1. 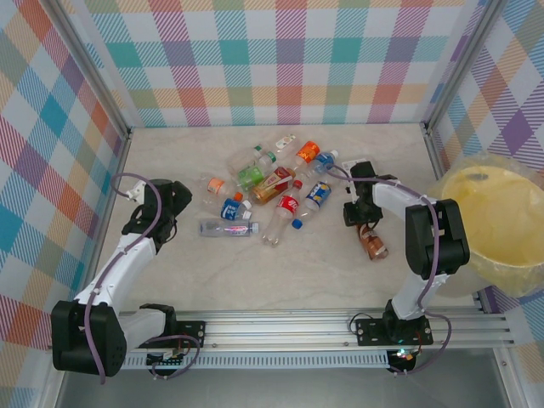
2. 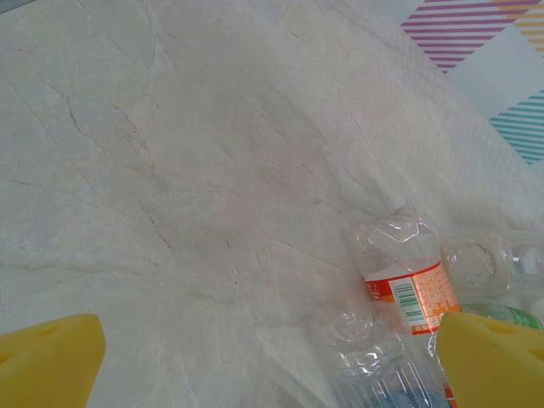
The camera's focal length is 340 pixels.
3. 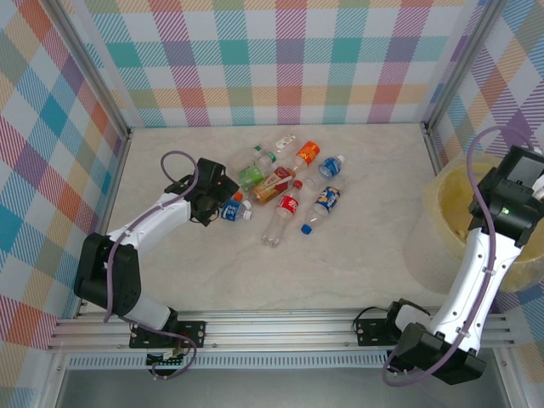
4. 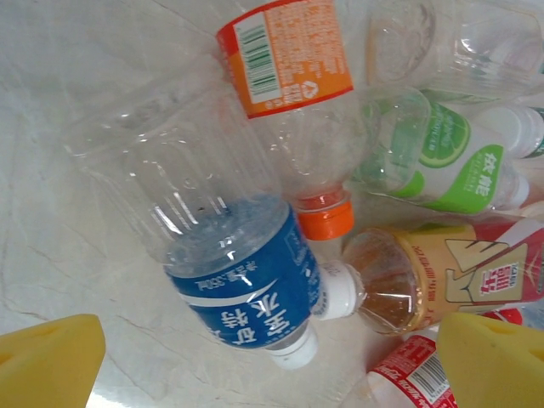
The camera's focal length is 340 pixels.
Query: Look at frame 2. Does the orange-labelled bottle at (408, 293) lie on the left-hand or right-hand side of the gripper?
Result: Right.
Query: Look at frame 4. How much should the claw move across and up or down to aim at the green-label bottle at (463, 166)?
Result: Right by 112 mm; up by 9 mm.
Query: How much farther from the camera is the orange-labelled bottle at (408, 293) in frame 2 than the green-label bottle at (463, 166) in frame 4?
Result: 40 mm.
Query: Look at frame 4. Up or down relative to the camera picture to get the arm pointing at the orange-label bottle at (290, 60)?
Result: Up.
